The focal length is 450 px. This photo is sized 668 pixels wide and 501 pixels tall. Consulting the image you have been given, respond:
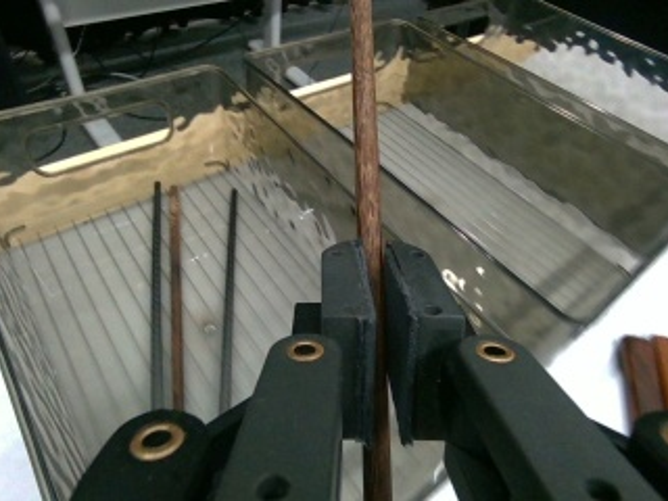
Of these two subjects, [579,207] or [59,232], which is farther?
[579,207]

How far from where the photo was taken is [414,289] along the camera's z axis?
85 millimetres

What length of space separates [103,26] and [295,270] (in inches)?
71.46

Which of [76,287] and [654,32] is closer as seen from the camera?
[76,287]

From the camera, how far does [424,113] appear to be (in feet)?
1.34

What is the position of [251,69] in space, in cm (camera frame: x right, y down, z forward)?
(-5.4, -11.8, 29.5)

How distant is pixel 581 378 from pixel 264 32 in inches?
70.62

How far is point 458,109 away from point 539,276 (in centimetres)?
15.6

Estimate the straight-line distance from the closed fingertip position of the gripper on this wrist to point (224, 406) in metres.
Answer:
0.14

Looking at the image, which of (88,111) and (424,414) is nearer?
(424,414)

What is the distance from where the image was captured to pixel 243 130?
0.29 m

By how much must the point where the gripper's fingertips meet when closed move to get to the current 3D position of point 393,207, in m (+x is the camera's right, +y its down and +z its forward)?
(0.022, -0.030, 0.126)

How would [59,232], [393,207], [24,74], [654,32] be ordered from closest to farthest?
[393,207], [59,232], [654,32], [24,74]

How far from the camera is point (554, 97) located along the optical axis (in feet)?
1.03

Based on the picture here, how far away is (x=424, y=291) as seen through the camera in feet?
0.28

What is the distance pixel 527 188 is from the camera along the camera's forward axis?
35.5 centimetres

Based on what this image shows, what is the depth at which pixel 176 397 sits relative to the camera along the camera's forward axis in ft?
0.71

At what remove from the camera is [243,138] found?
0.968ft

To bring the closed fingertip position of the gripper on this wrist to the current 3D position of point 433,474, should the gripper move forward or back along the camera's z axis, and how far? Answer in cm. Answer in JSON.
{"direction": "forward", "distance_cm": 9.4}

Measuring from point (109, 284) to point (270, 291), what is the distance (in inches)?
3.60

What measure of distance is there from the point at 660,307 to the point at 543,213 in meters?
0.10

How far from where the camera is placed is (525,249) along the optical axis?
31.6 centimetres

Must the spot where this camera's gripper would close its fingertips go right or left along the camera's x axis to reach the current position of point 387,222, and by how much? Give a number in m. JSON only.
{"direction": "right", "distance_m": 0.020}

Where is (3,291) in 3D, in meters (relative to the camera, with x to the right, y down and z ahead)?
(-0.143, 0.018, 0.194)

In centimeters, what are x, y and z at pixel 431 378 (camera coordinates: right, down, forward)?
(1.6, 2.2, 7.6)

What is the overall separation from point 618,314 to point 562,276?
40mm

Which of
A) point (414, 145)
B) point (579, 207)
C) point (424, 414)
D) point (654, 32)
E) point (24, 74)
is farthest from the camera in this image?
point (24, 74)
